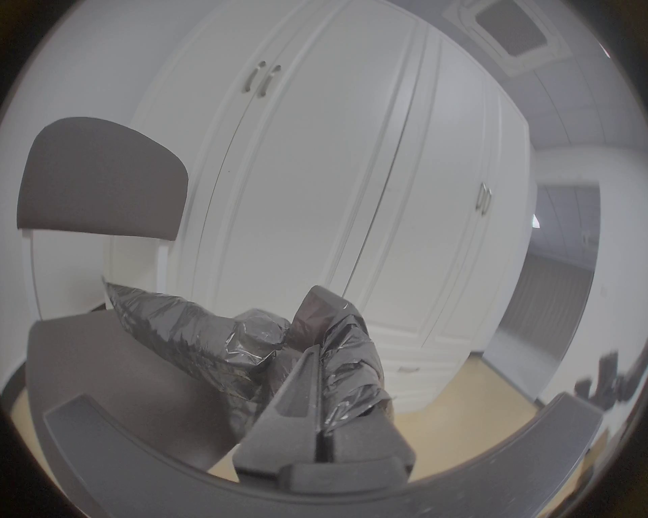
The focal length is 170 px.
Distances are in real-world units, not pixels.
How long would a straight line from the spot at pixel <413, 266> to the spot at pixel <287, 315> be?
They're about 15.4 inches apart.
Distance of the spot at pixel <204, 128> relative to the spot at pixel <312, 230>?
Around 15.2 inches.
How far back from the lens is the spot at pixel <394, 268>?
It's 18.9 inches away.
